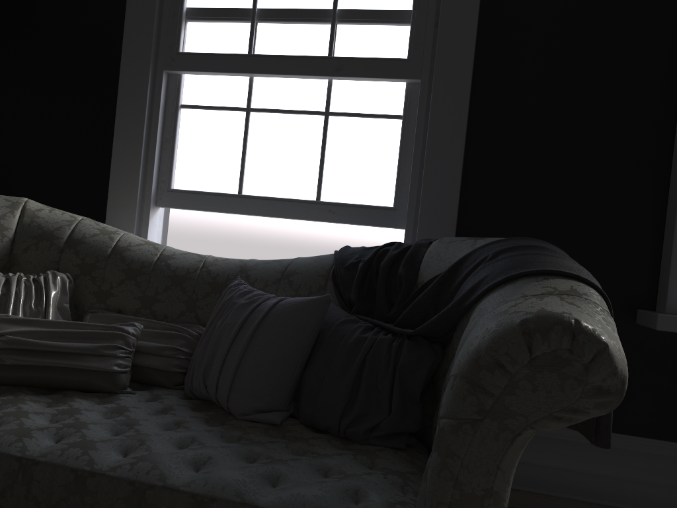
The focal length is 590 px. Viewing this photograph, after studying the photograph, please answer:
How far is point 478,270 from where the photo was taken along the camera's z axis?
1.76 m

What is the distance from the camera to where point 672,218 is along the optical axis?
260 cm

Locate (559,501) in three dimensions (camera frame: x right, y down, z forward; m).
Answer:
(1.01, 1.08, 2.68)

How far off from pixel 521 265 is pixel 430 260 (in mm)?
505

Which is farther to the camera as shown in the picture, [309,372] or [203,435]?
[309,372]

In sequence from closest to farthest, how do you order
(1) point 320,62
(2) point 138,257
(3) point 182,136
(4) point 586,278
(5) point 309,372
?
1. (4) point 586,278
2. (5) point 309,372
3. (2) point 138,257
4. (1) point 320,62
5. (3) point 182,136

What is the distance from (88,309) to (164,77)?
4.45ft

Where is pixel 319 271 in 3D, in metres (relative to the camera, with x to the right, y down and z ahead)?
(-0.08, 0.02, 2.37)

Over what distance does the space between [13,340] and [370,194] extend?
67.0 inches

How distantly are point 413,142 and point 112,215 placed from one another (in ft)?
5.36

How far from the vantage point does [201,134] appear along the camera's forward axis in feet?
10.3

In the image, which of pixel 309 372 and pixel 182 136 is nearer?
pixel 309 372

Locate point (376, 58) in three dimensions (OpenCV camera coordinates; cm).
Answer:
(19, -101, 287)

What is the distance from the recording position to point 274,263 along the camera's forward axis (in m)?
2.51

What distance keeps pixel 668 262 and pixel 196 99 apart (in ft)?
8.05

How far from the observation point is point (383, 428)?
1.77 m

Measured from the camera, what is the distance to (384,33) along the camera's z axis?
2887 millimetres

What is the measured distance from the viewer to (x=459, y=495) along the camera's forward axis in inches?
48.8

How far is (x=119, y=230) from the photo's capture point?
273cm

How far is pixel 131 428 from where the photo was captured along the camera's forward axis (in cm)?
173

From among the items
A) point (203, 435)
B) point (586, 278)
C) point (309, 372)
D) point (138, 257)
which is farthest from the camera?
point (138, 257)

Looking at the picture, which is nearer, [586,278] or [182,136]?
[586,278]

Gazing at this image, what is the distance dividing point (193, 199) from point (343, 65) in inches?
41.1
